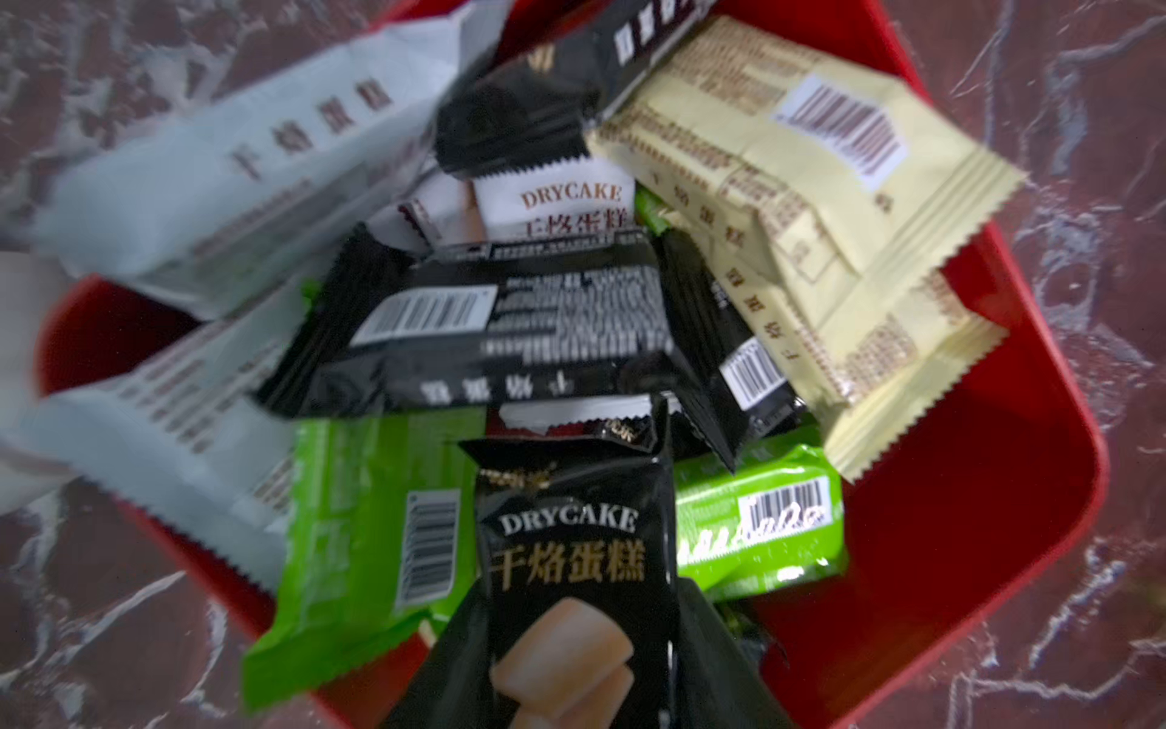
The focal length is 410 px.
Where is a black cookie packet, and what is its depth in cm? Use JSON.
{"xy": [577, 499], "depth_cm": 8.3}
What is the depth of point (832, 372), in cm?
10.1
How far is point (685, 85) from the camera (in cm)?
9.4
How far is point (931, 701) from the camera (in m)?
0.178
